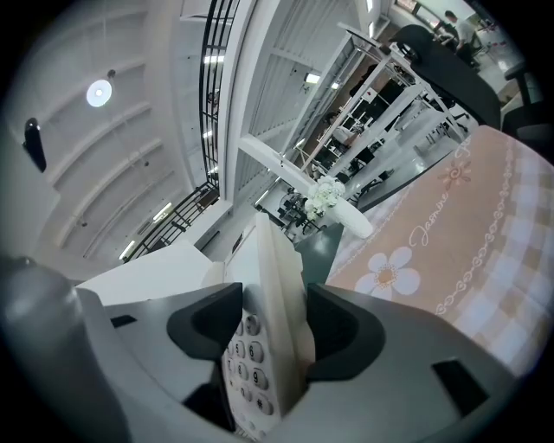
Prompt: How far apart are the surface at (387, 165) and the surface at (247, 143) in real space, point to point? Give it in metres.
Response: 2.13

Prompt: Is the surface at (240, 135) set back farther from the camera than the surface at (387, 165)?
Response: Yes

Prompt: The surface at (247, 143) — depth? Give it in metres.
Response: 2.01

